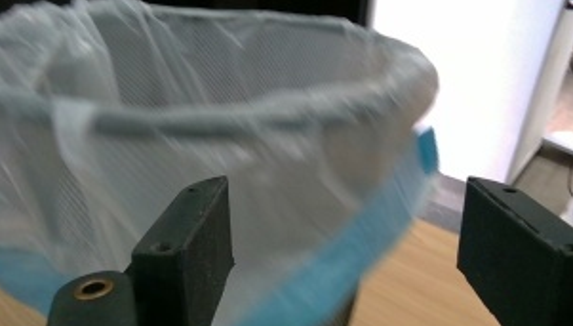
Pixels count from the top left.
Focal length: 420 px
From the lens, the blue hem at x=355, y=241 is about 15.9cm away.
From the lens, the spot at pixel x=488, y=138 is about 165.5cm away.
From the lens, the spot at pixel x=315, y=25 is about 31.8cm away.
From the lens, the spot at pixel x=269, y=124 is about 14.1cm away.
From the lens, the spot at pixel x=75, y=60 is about 26.3cm away.
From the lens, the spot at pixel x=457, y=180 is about 179.3cm away.
